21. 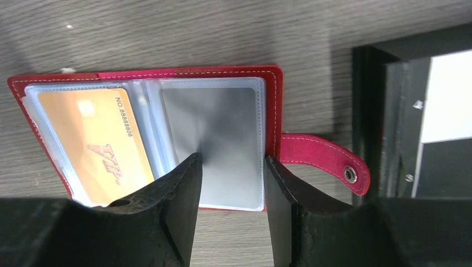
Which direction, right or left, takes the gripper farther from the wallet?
right
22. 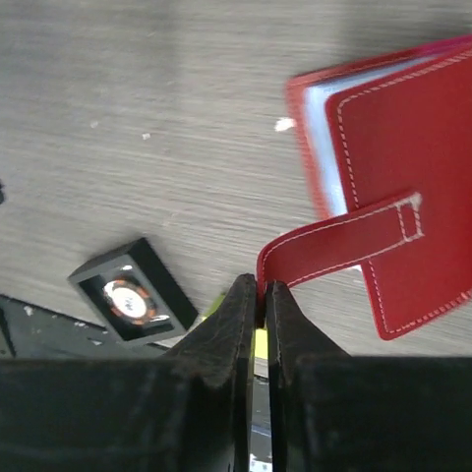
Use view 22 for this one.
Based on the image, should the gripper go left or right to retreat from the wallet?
left
